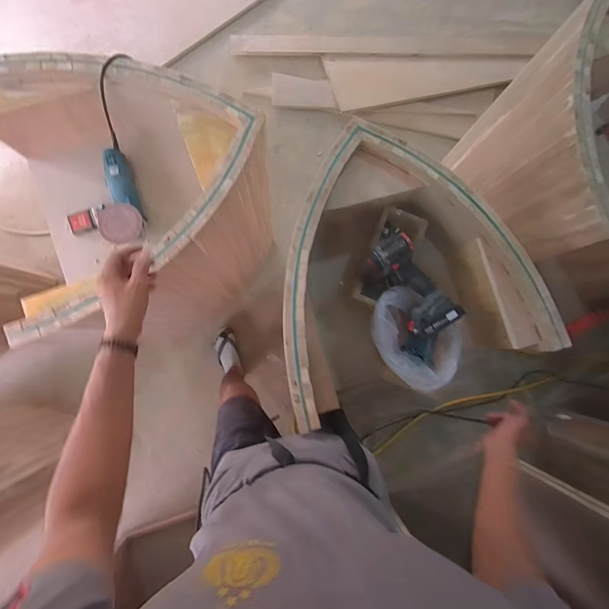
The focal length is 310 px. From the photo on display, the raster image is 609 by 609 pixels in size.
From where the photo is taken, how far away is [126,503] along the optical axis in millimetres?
1419

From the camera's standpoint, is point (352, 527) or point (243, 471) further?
point (243, 471)

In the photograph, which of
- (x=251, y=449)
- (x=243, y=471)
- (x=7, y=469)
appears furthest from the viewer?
(x=7, y=469)

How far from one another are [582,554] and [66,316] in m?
1.581

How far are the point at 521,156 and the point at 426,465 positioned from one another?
1434 millimetres

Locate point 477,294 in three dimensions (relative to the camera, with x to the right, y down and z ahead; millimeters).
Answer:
(440, -25, 780)

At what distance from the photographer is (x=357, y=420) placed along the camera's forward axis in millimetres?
1438

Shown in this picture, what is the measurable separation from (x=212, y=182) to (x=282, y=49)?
175.3 centimetres

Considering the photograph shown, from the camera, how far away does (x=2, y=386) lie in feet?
4.886

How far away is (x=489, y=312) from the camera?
0.752 meters

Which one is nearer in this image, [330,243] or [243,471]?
[243,471]

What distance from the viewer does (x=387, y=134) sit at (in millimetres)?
699

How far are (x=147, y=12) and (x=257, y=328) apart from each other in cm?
191.8

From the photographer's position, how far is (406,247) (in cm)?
68.7

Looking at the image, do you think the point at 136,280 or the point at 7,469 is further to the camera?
the point at 7,469

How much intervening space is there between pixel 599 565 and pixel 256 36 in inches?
109.77

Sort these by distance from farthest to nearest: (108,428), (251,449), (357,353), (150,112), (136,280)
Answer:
1. (357,353)
2. (150,112)
3. (251,449)
4. (136,280)
5. (108,428)

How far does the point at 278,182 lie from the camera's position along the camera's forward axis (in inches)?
69.81

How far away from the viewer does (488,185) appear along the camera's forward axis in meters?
1.131

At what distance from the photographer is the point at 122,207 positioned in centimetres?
72.3

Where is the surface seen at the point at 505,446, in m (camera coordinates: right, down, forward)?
(0.347, 0.246, 0.529)

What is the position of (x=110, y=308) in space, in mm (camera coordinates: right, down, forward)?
(-281, 6, 443)

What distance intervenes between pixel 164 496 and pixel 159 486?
5.1cm
